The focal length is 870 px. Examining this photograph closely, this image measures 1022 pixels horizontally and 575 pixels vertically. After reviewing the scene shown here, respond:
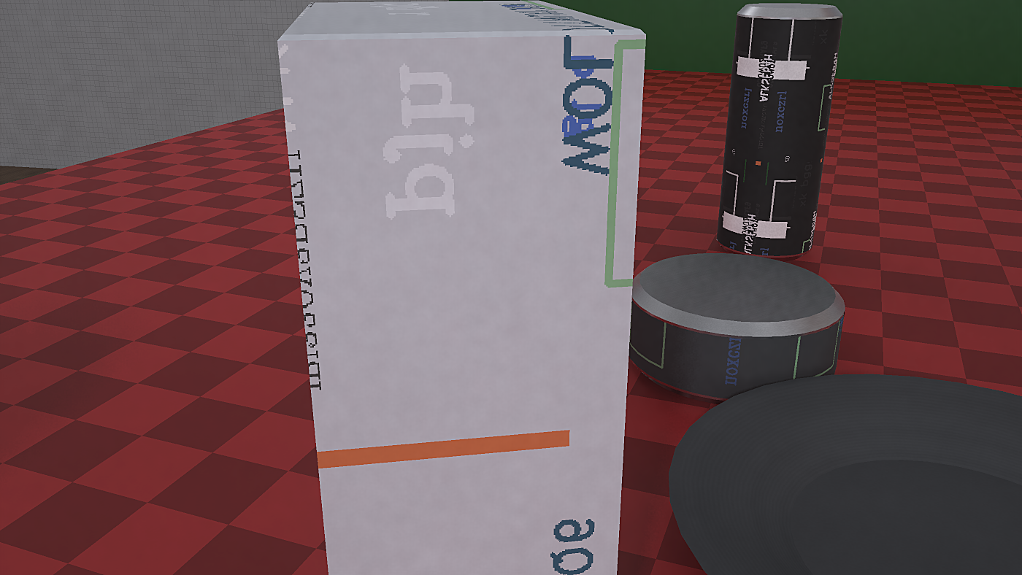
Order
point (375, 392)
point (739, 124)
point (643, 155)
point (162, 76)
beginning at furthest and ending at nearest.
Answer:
1. point (162, 76)
2. point (643, 155)
3. point (739, 124)
4. point (375, 392)

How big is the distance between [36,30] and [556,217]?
3.46 m

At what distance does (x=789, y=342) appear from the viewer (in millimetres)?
315

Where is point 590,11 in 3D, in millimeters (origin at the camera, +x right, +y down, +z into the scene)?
(115, -396, 1241)

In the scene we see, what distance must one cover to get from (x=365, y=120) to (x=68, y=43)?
11.082 ft

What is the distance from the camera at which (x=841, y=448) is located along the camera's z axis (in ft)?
0.94

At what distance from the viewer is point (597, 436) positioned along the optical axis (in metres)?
0.17

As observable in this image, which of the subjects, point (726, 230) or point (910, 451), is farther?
point (726, 230)

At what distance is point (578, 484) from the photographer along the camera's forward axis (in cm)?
17.3

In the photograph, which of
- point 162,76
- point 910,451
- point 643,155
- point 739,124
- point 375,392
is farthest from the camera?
point 162,76

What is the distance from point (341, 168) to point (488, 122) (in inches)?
1.00

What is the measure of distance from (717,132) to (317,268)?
0.72 meters

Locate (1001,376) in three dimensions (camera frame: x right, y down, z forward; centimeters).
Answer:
(19.9, 3.6, 35.1)

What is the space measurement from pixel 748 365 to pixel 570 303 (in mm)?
178

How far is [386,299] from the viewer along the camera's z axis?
0.15 m

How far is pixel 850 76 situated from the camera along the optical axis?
1.15m

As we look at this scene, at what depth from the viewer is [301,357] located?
0.37m

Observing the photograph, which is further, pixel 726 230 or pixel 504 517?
pixel 726 230

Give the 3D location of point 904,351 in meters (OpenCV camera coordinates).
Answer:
(0.170, 0.028, 0.373)

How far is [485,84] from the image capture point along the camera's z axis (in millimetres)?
141

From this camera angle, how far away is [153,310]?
41.6 centimetres

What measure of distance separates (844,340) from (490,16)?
27.3cm

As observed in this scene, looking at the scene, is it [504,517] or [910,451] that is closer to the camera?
[504,517]
